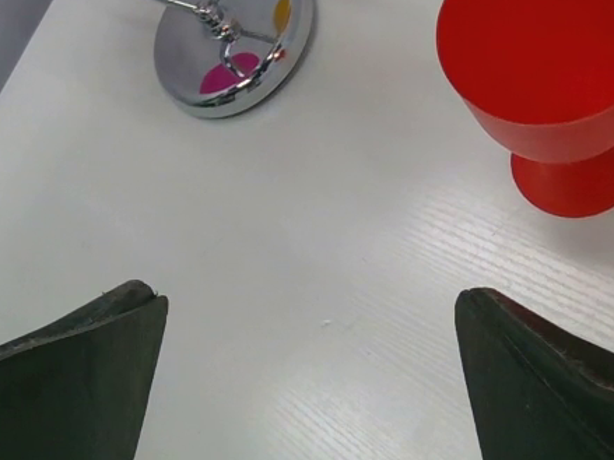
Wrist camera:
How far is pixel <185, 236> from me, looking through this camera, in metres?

0.480 m.

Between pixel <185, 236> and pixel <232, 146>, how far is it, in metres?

0.081 m.

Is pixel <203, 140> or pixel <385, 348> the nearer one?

Pixel <385, 348>.

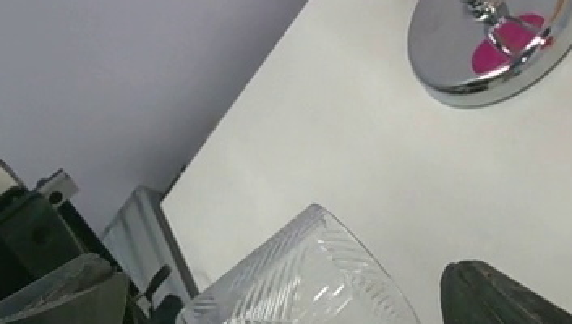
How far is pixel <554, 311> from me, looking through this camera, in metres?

0.107 m.

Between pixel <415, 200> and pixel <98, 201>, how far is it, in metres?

0.443 m.

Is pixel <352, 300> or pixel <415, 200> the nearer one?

Pixel <352, 300>.

